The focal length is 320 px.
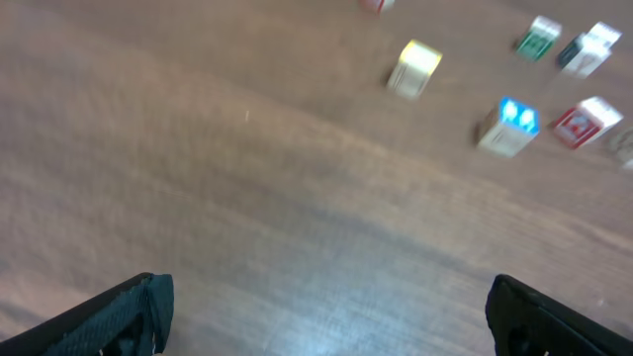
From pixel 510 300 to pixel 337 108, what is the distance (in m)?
0.193

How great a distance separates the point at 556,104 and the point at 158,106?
1.214ft

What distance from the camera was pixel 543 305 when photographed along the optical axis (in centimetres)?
7.2

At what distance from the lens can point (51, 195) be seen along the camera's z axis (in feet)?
0.542

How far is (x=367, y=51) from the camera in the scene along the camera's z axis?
0.307 metres

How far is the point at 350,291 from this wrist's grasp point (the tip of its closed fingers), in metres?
0.082

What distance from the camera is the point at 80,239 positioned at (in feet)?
0.512

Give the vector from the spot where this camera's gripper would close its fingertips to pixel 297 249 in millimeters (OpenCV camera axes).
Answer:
(-10, 5, 82)

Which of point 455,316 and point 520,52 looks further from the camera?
point 520,52

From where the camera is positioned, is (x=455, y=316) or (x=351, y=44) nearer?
(x=455, y=316)

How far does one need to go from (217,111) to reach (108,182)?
0.082m

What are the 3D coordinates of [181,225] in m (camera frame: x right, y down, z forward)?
(-0.073, 0.025, 0.171)

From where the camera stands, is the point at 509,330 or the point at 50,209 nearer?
the point at 509,330

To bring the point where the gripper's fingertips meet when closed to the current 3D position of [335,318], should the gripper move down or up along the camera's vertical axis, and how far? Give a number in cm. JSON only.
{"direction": "down", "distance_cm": 3.6}

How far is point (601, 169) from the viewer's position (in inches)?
11.03

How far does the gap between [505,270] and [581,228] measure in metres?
0.087

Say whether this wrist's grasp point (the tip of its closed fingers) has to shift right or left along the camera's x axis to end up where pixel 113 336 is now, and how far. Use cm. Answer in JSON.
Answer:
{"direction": "left", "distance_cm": 4.6}

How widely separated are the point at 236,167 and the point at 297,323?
0.321 feet

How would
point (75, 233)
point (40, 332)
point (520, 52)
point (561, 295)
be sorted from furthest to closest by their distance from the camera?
point (520, 52), point (561, 295), point (75, 233), point (40, 332)

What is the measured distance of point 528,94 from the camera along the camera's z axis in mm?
326

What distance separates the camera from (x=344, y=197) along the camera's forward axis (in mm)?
204

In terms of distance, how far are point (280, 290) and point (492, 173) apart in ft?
0.606

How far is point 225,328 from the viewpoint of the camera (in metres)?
0.147

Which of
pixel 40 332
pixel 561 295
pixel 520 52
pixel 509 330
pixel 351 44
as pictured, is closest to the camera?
pixel 40 332

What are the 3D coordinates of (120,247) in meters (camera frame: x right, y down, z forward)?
(-0.098, 0.034, 0.158)

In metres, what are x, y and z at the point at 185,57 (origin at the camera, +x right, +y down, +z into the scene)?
(-0.102, -0.094, 0.247)

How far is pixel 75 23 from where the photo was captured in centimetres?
24.3
